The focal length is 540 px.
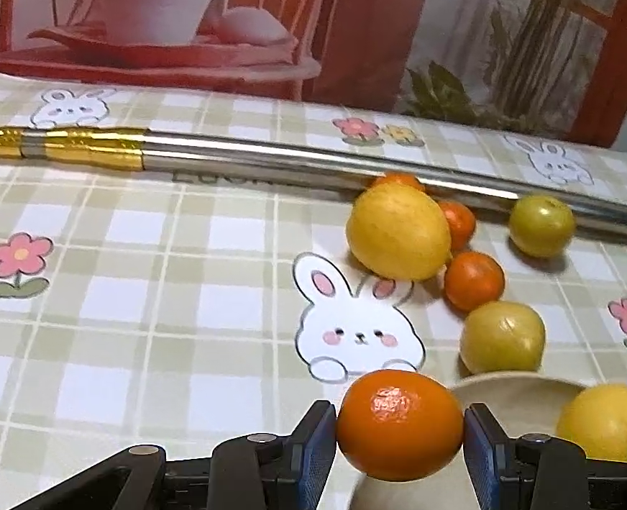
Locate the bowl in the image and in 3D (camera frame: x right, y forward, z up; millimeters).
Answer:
(507, 385), at (95, 247, -64)

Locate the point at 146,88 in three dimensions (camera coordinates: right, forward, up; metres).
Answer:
(-0.165, 0.487, 0.160)

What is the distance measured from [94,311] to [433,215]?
0.198 metres

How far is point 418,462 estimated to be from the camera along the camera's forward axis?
0.446ft

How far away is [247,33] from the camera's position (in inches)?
24.64

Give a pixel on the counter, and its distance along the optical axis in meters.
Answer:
(83,303), 0.278 meters

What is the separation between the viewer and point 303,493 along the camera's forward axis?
0.334 feet

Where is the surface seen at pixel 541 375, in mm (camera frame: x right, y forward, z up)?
(113, 249, -61)

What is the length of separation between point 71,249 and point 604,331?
34.9 centimetres

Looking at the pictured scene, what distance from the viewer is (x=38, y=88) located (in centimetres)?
46.2

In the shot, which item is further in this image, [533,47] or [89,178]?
[533,47]

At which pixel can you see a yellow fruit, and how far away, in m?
(609, 420), 0.200 m

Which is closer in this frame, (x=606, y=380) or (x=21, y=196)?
(x=606, y=380)

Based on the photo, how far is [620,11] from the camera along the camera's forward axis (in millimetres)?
628

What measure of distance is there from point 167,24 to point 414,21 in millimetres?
309

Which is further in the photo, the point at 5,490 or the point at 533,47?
the point at 533,47

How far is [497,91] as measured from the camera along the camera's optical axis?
714 mm

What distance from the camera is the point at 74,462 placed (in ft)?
0.693

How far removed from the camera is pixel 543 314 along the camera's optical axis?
32.7cm

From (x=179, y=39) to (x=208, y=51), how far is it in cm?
4.1

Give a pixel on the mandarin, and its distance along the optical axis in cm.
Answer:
(399, 424), 13.6 cm
